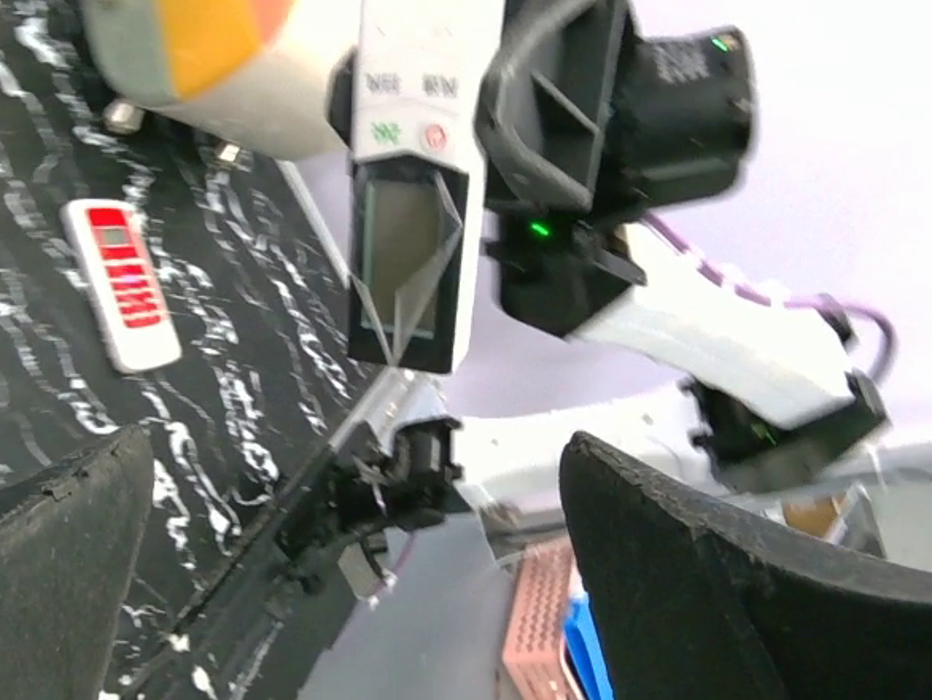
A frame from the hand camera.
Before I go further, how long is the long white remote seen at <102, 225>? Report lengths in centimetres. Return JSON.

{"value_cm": 13.5}

